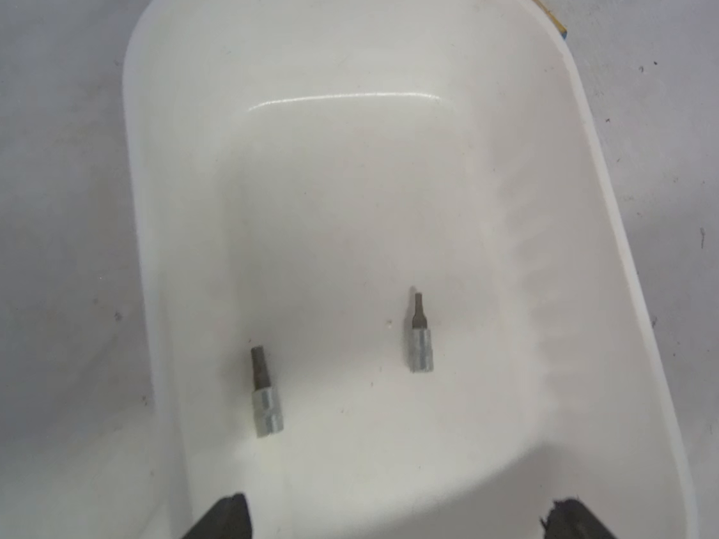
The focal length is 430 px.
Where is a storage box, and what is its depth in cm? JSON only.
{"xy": [333, 34], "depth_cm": 18.4}
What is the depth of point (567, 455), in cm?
20.3
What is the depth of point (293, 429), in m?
0.18
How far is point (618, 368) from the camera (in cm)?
17.1
